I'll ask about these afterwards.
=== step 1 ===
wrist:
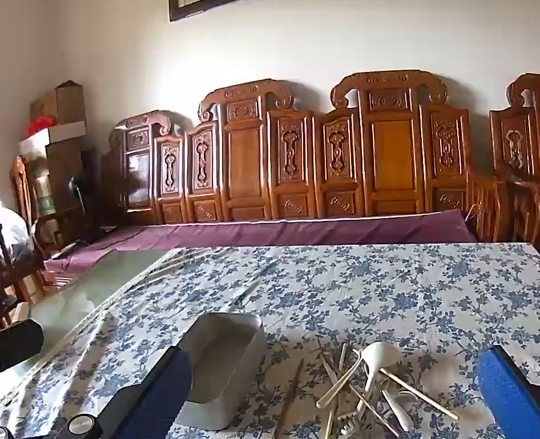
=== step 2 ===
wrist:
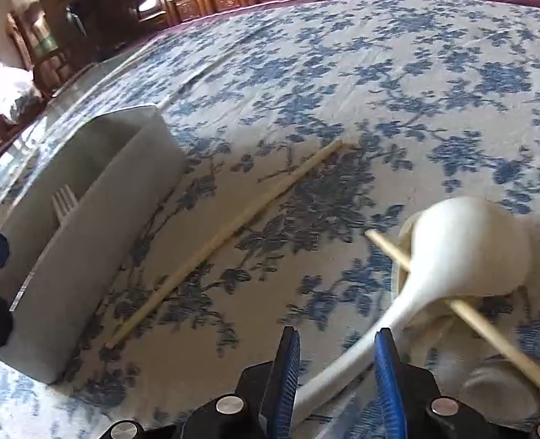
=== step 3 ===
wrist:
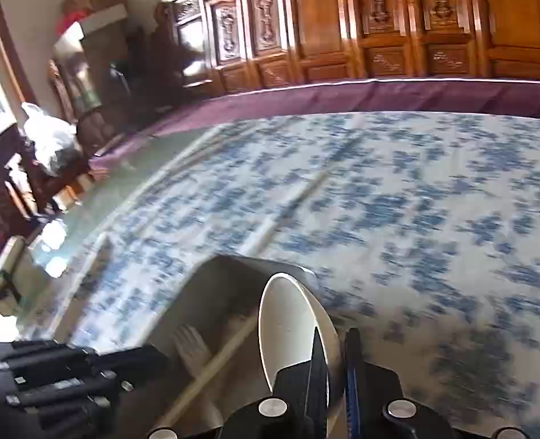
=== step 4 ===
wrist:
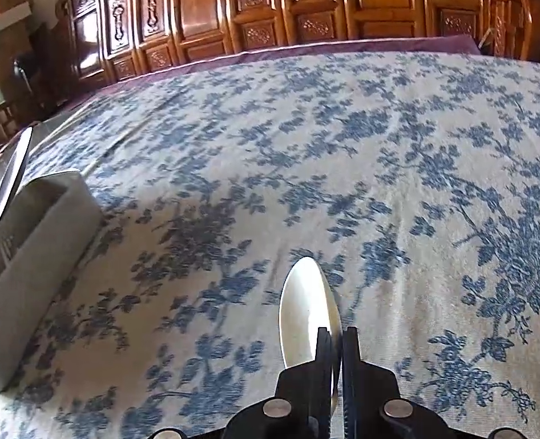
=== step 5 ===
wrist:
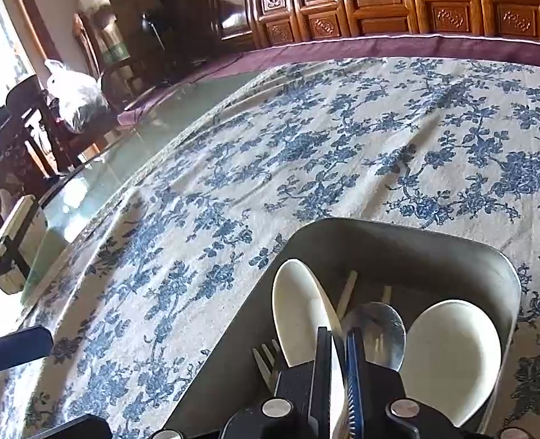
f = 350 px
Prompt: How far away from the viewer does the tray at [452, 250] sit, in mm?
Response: 151

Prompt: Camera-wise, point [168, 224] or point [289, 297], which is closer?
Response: point [289, 297]

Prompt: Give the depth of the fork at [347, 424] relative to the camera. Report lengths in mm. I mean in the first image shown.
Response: 368

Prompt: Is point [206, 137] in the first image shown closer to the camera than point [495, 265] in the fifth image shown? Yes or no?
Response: No.

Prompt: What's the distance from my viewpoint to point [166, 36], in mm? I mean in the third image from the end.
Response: 1655

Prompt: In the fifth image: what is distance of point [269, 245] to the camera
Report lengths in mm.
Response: 276

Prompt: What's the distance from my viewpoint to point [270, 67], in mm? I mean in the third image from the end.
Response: 1393

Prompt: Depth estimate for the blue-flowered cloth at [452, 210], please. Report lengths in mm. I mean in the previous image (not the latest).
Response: 217

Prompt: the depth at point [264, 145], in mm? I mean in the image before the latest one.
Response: 343

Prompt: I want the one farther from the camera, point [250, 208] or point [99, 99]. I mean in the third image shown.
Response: point [99, 99]

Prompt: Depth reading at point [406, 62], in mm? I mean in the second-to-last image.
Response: 469

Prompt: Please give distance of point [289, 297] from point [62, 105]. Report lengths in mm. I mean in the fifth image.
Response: 1859

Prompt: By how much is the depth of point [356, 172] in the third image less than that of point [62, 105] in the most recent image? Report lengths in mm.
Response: 1070

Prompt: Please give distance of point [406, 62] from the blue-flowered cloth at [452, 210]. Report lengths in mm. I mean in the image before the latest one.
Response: 354

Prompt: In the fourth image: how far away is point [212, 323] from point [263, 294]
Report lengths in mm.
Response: 35

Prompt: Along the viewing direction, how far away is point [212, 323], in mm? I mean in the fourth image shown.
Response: 198

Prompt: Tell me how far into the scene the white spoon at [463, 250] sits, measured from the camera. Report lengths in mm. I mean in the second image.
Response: 116

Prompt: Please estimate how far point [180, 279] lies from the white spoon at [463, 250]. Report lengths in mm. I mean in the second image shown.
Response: 147

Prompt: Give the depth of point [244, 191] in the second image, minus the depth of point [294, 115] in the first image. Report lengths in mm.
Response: -1370

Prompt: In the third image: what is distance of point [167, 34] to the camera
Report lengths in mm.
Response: 1647

